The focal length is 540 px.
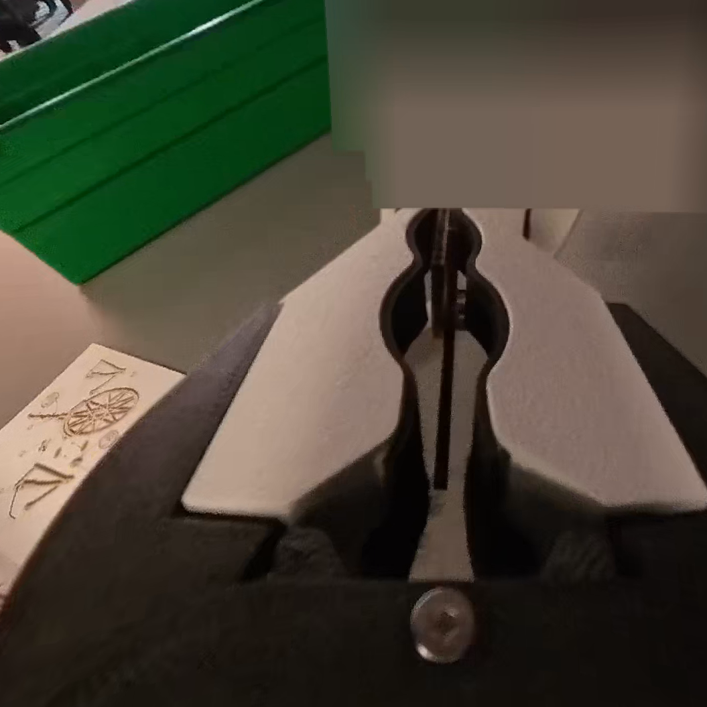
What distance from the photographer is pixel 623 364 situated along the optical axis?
79 millimetres

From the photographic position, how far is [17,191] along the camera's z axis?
325 mm

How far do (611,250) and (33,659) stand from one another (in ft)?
0.731

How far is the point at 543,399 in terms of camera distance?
7.6 cm

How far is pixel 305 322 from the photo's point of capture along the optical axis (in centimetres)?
9.5

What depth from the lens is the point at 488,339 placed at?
101 millimetres

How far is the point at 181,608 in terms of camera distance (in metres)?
0.064

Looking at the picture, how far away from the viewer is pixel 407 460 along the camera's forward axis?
74 millimetres

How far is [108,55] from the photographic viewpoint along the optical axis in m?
0.466

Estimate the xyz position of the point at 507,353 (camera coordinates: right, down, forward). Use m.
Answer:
(0.025, -0.001, 0.084)

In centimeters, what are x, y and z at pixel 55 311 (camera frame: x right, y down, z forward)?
(-17.5, -3.2, 37.0)

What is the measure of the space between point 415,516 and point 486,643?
13.8 centimetres

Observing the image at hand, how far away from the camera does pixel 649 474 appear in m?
0.066

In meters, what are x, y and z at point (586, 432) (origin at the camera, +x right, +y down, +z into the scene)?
(0.032, 0.010, 0.071)
